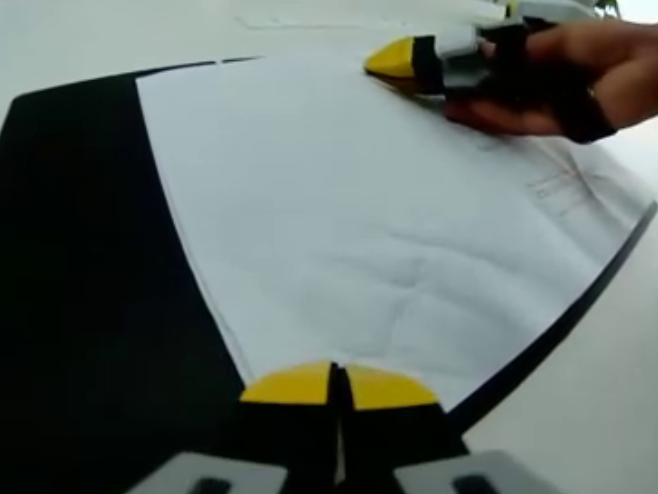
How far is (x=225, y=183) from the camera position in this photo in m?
0.187

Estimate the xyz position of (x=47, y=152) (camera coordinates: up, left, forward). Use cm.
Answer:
(4.9, 17.0, 17.9)

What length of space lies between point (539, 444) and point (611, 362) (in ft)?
0.224

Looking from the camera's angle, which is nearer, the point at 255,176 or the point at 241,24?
the point at 255,176

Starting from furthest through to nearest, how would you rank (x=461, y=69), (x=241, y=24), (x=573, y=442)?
(x=241, y=24), (x=461, y=69), (x=573, y=442)

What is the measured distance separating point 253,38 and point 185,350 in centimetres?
34.3

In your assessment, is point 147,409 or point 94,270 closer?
point 147,409

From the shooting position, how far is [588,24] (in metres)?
0.164

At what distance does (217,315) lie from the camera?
13.7cm

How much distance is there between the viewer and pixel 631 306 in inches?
6.90

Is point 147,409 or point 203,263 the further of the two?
point 203,263

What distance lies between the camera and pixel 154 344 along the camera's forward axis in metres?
0.124

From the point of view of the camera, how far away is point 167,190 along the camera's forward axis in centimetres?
17.7

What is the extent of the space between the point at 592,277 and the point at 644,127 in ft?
1.808

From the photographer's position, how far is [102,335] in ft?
0.396

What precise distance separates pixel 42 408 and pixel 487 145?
0.963 feet

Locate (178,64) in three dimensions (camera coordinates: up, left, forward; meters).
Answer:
(0.153, 0.133, 0.284)

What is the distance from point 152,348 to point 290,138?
148 mm

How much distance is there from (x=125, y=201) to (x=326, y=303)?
10.8 centimetres

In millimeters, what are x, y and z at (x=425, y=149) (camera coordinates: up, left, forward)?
(62, -62, 233)

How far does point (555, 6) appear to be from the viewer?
0.190m

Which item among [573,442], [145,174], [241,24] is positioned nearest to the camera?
[573,442]

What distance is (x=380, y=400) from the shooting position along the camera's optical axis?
0.315 feet
